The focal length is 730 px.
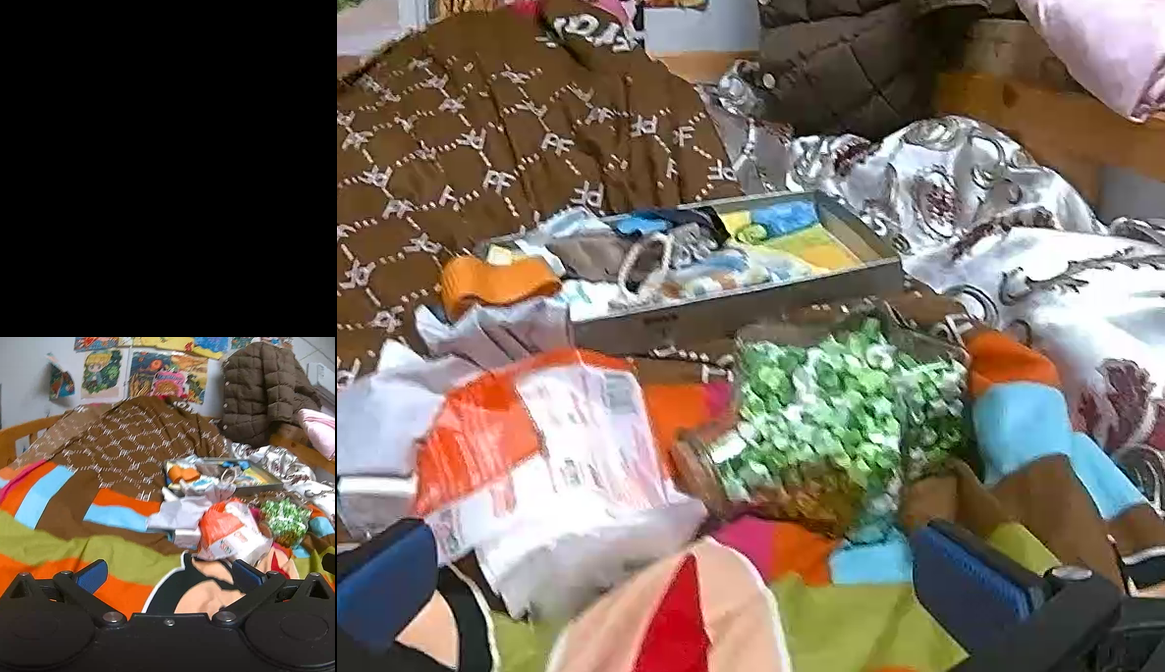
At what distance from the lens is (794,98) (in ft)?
3.427

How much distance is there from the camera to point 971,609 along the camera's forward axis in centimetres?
10.7

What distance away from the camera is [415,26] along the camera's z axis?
1.219 metres

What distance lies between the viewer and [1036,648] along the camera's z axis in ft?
0.239

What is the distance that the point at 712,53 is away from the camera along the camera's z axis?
1.385 metres

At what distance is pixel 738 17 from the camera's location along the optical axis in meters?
1.376
